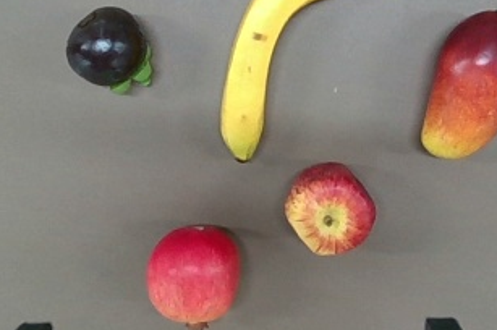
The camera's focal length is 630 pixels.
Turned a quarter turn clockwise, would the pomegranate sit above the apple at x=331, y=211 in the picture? yes
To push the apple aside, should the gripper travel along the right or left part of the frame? right
